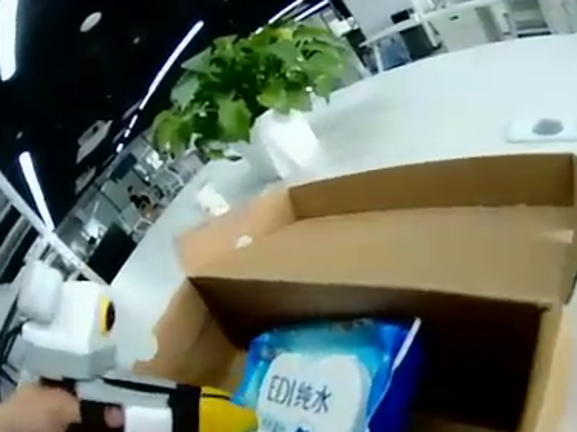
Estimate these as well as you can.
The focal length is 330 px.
Checking: how far is the surface at 165,243 from my camera right now? Answer in a sentence.
I'd say 38.8 inches.

How far off is the surface at 392,104 from whoever took this picture? Tell me briefly.
Somewhere near 24.3 inches.

Please give distance of the surface at 548,91 from the surface at 398,40. Tell me briefly.
Close to 171.3 inches.

From the camera, how far is the surface at 272,128? Tell me briefly.
22.9 inches.

Relative to the surface at 548,91, how far back does the surface at 148,198 sit? Tell me briefly.
219.0 inches.

What's the distance to the surface at 147,82 from the camera position? Answer in a sentence.
It's roughly 222.7 inches from the lens.

